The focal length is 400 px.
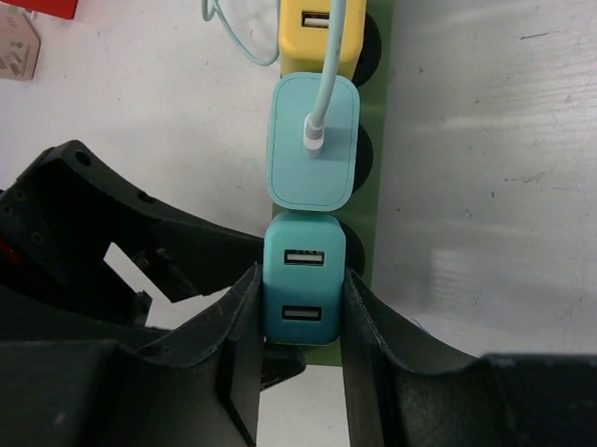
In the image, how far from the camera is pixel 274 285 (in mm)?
127

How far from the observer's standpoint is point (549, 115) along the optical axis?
0.158 meters

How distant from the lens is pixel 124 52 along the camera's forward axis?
0.333 meters

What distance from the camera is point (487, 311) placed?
0.596 feet

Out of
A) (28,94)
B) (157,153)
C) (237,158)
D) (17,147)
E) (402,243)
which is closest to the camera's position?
(402,243)

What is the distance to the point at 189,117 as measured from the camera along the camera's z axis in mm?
293

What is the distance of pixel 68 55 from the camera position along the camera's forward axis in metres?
0.392

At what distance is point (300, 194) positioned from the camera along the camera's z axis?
12.4 centimetres

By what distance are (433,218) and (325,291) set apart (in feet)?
0.297

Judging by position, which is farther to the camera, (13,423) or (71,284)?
(71,284)

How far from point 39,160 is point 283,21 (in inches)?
5.04

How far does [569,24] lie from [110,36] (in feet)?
1.115

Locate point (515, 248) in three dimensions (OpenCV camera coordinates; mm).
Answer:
(96, 11, 171)

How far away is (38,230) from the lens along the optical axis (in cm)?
16.1

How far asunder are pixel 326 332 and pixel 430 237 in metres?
0.091

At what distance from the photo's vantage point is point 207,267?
211 mm

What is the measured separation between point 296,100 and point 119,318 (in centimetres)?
14.7

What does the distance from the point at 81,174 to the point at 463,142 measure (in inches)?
6.80

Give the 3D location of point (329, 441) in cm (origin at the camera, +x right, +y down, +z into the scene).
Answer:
(2.0, 14.1, 25.0)

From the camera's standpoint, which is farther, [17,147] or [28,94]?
[17,147]

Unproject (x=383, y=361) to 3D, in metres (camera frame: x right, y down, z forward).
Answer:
(0.016, 0.025, 0.072)

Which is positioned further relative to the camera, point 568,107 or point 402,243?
point 402,243

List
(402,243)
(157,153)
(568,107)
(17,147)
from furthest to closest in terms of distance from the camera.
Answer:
(17,147) → (157,153) → (402,243) → (568,107)
